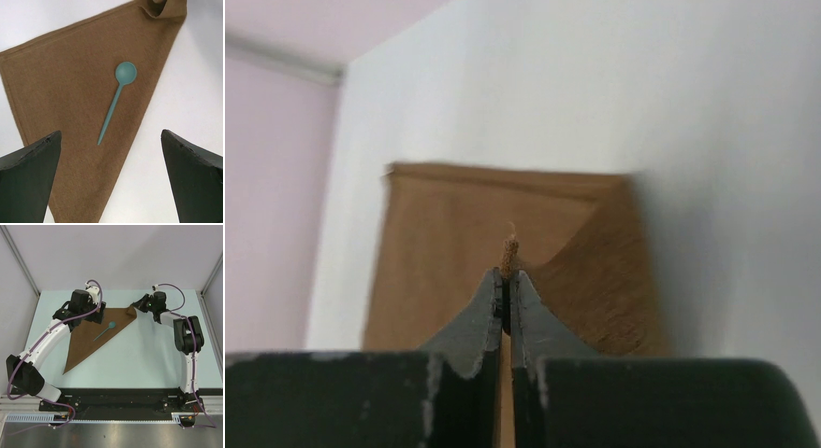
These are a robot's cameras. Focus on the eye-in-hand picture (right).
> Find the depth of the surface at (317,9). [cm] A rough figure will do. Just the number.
47
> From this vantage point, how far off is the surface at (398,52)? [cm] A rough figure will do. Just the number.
50
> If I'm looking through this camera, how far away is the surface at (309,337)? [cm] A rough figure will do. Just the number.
66
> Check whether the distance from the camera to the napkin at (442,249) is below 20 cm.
no
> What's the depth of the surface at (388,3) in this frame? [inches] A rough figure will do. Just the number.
17
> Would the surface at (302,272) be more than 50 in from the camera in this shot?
no
